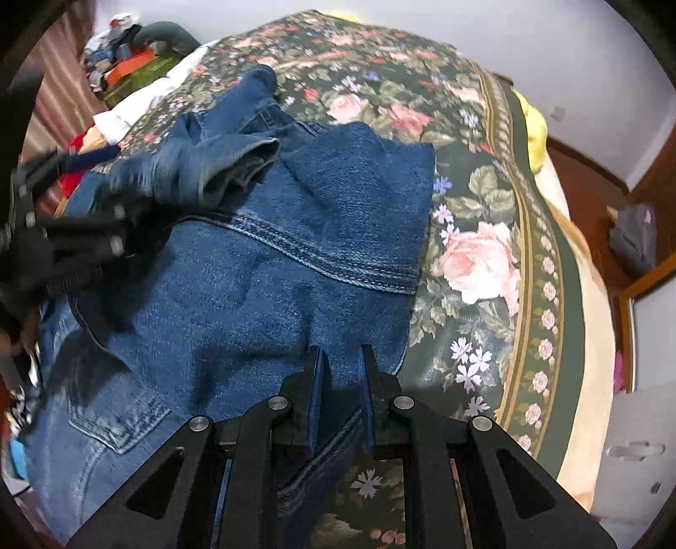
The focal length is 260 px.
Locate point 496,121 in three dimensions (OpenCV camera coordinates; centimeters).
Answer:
(19.3, -20.2, 23.2)

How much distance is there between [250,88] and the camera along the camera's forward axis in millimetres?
208

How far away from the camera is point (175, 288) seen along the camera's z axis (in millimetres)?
121

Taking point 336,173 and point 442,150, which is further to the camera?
point 442,150

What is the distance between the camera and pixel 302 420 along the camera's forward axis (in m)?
0.071

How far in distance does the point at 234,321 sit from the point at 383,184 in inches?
4.01

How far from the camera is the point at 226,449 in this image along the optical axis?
2.38 inches

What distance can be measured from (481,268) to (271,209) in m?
0.127

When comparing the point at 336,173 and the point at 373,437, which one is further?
the point at 336,173

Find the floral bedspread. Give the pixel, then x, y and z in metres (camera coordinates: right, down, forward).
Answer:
(477,236), at (0.088, -0.031, 0.149)

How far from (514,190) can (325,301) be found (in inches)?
6.57

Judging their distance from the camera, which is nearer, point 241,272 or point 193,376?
point 193,376

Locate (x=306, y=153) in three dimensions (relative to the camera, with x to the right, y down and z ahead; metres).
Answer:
(-0.020, -0.077, 0.138)

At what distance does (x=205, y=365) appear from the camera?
10.7 centimetres

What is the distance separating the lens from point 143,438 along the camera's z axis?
0.084 metres

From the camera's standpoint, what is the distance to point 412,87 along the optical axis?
0.235 metres

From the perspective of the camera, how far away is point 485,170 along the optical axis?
0.165m

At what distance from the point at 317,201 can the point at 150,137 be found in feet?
1.434
